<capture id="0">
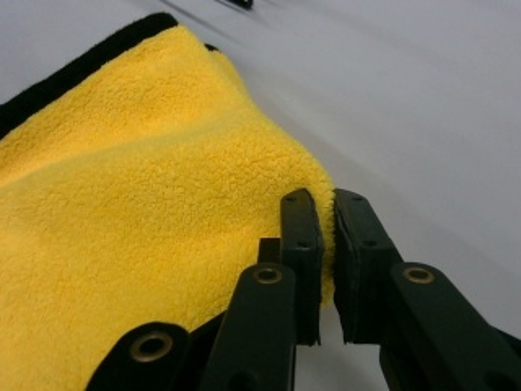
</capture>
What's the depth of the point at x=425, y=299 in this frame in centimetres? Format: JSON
{"result_cm": 6.1}

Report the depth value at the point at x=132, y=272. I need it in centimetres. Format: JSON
{"result_cm": 11.1}

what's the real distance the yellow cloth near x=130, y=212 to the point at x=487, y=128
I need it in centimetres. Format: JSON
{"result_cm": 15.7}

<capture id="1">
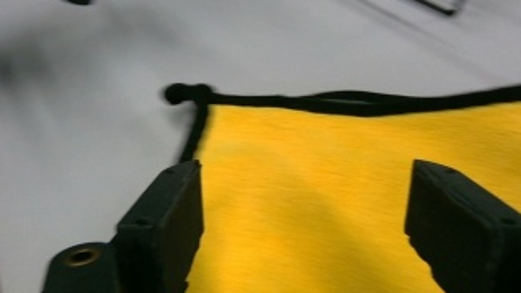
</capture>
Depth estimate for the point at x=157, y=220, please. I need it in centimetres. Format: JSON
{"result_cm": 6.9}

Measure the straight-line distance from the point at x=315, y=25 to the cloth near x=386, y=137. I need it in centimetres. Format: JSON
{"result_cm": 12.6}

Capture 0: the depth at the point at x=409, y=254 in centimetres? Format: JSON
{"result_cm": 13.3}

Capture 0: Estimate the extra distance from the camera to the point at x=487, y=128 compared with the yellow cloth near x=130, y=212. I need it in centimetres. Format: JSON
{"result_cm": 4.1}

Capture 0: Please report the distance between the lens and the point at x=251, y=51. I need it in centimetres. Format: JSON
{"result_cm": 20.6}

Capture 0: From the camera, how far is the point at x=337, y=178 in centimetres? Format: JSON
{"result_cm": 15.5}

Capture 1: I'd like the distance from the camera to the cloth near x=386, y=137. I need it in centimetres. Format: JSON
{"result_cm": 18.6}

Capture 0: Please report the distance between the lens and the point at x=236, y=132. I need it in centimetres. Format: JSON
{"result_cm": 11.5}

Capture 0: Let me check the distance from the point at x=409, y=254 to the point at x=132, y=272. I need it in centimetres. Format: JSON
{"result_cm": 9.9}

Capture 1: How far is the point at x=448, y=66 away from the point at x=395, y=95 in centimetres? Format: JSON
{"result_cm": 4.4}

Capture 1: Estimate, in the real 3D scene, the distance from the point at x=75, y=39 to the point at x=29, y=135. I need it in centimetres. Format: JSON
{"result_cm": 10.6}

